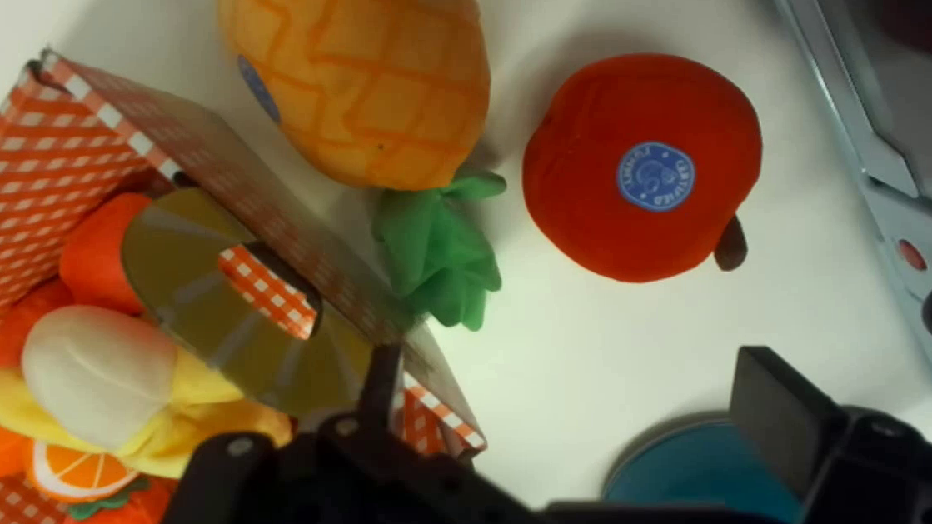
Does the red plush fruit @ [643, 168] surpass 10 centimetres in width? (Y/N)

N

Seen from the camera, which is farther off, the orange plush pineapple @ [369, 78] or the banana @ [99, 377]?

the banana

